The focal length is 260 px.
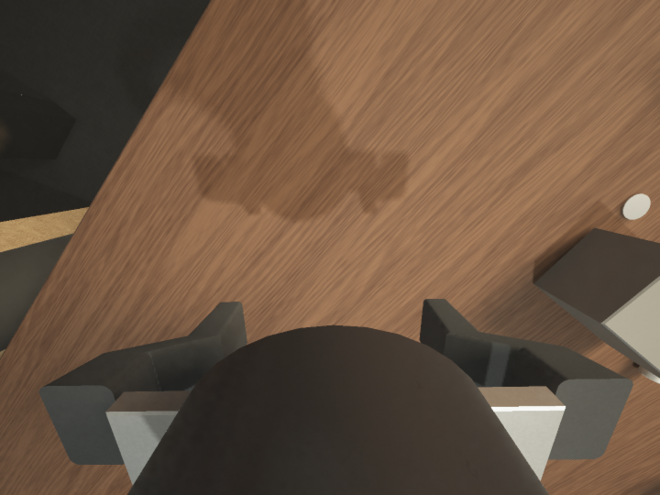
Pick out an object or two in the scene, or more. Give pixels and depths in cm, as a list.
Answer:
- block (612,292): 15.6 cm
- coin (635,206): 18.3 cm

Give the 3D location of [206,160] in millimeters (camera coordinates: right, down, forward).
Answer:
(-85, -60, 178)

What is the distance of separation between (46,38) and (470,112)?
1519mm

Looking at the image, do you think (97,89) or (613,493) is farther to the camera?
(97,89)

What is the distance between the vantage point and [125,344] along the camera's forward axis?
22.4 cm

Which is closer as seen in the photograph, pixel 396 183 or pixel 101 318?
pixel 396 183

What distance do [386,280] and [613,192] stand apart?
17.0 cm

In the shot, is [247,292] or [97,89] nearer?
[247,292]

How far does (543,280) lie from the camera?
198 mm

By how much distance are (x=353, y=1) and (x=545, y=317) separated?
10.54 inches

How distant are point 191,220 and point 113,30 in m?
1.26

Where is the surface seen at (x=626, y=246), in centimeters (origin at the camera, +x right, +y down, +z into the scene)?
(18.9, -0.1, 16.4)

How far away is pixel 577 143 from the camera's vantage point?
172 mm

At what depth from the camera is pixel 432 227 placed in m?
0.19

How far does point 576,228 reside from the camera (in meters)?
0.19

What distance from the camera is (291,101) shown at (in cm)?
16.6

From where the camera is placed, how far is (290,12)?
15.2cm

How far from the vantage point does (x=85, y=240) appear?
0.642ft
